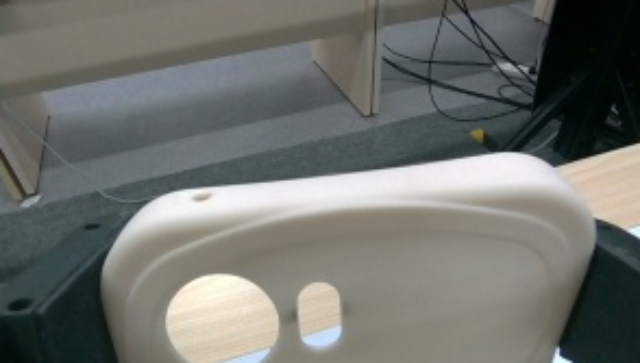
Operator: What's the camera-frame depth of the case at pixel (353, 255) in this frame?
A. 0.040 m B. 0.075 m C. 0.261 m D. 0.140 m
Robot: B.
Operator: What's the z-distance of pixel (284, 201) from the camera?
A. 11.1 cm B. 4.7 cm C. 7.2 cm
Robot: C.
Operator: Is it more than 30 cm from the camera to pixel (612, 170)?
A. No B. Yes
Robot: B.
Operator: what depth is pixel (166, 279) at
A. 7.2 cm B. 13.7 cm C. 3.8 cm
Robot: A.
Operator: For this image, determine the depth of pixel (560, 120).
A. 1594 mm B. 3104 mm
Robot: A.
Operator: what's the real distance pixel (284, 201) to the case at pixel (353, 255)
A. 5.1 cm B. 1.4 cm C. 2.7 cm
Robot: B.
